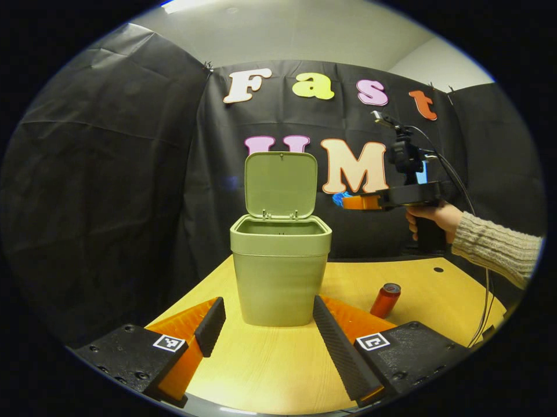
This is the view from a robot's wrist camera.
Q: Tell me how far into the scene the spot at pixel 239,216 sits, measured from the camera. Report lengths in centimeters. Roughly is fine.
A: The spot at pixel 239,216 sits about 89 centimeters away.
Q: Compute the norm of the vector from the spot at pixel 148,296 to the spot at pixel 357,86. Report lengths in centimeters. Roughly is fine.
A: I get 161 centimeters.
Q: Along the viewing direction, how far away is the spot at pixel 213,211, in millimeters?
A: Maybe 917 millimeters.
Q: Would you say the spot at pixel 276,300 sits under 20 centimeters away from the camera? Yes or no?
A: no
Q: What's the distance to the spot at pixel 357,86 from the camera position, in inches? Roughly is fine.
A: Roughly 29 inches.
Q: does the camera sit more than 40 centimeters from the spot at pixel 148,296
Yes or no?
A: yes
